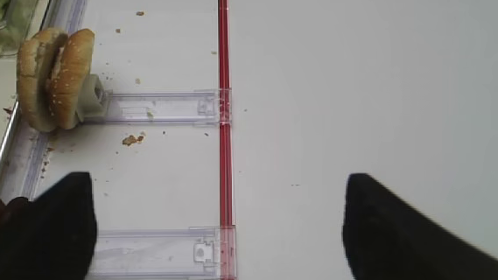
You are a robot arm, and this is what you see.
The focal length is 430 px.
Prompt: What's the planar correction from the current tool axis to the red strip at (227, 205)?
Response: 0.3in right and 5.6in down

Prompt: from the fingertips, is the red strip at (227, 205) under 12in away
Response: Yes

